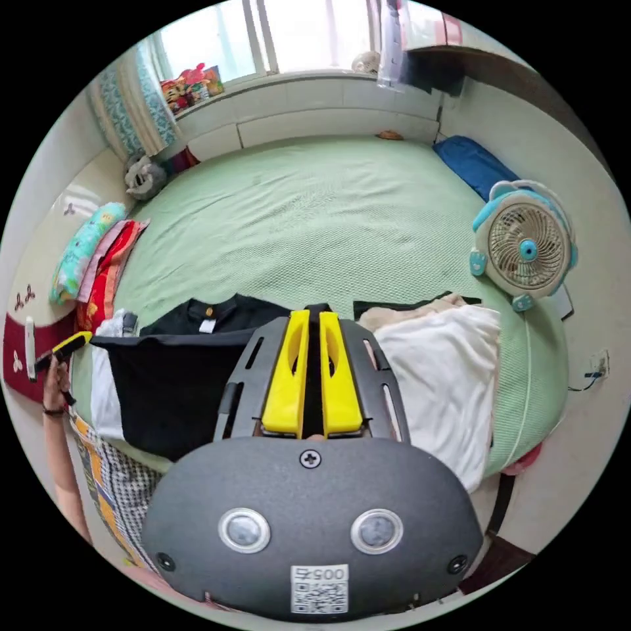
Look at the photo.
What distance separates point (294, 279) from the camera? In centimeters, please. around 40.7cm
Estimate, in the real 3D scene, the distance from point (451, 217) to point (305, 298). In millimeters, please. around 551mm
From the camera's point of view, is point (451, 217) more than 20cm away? yes
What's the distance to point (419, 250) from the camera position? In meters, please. around 0.410m
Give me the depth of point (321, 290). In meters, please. around 0.391m
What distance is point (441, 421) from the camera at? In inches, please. around 7.9in
